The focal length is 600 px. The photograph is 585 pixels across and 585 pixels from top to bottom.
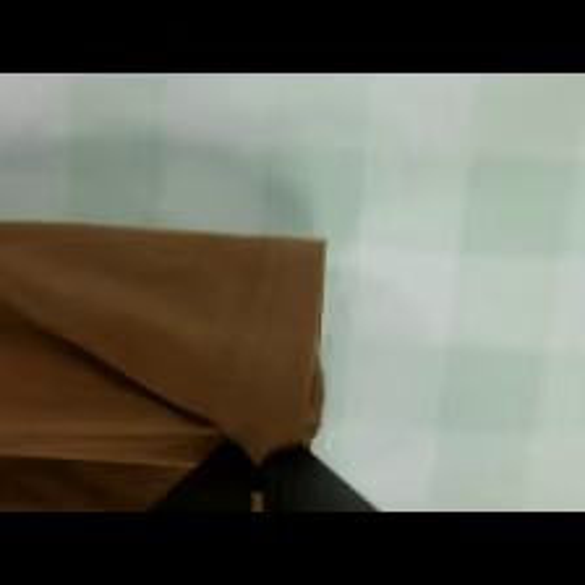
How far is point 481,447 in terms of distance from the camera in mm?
263

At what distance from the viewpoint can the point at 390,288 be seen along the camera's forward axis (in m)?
0.250

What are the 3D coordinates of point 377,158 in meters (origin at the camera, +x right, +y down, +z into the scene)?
(0.049, -0.067, 0.240)

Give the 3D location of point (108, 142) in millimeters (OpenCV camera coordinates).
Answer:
(-60, -75, 246)

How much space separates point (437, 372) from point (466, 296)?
0.113 ft

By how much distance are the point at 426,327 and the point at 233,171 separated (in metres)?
0.104

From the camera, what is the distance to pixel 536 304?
0.247 metres

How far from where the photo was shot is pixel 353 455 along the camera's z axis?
0.268 m

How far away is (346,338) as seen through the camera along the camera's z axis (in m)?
0.257

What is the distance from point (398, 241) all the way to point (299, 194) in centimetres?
4.5

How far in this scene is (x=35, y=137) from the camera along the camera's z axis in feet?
0.812

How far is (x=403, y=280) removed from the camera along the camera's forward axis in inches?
9.82

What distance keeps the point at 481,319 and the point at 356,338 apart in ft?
0.172

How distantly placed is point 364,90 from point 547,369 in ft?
0.454

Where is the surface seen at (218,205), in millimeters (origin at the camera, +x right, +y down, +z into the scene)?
(-15, -50, 249)

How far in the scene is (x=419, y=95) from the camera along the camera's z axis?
234 mm

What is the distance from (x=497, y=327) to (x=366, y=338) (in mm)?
54

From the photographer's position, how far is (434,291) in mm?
249
